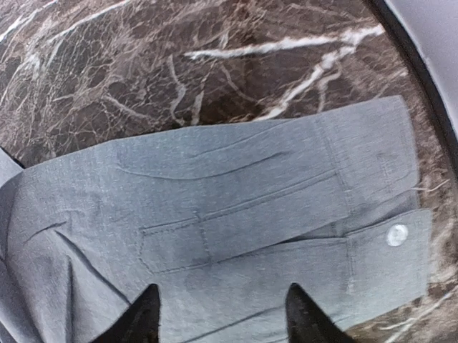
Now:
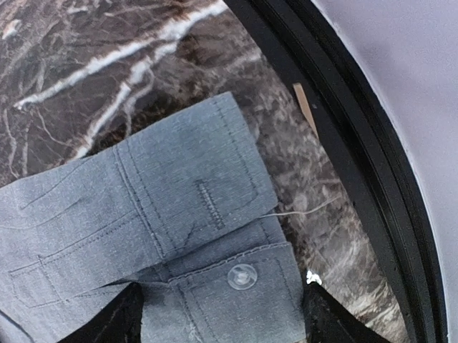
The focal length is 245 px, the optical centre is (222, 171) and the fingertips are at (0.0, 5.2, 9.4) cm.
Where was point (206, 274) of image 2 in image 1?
[375, 231]
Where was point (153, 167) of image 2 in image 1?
[352, 137]
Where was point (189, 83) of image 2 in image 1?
[366, 80]
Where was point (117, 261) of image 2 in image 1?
[305, 215]
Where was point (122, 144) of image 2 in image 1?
[327, 114]
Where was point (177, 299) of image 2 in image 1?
[347, 253]
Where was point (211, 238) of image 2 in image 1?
[384, 199]
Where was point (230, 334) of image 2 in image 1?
[376, 287]
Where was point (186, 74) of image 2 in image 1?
[363, 73]
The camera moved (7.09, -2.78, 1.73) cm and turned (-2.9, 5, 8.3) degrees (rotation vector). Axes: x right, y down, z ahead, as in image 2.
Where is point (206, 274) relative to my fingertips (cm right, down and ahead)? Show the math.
In image 1: (375, 231)
Lens distortion: too large to triangulate
Depth by eye ~ 8.9 cm
Right of the camera ~ -0.6 cm
Down from the camera ~ 4.0 cm
Offset = (right, down, depth) - fingertips = (-0.6, 4.0, 8.9) - (0.0, 5.2, 9.4) = (-0.6, -1.2, -0.5) cm
If I closed now, would that point be between the fingertips? maybe
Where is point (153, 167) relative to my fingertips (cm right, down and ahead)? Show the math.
In image 1: (352, 137)
Lens distortion: too large to triangulate
Depth by eye ~ 8.7 cm
Right of the camera = (x - centre x) * depth / focal length = (153 - 222) * 8.7 / 245 = -2.5 cm
Down from the camera = (y - centre y) * depth / focal length = (167 - 171) * 8.7 / 245 = -0.1 cm
Offset = (right, down, depth) - fingertips = (-2.5, -0.1, 8.7) - (0.0, 5.2, 9.4) = (-2.5, -5.3, -0.7) cm
If I closed now, would that point be between the fingertips? no
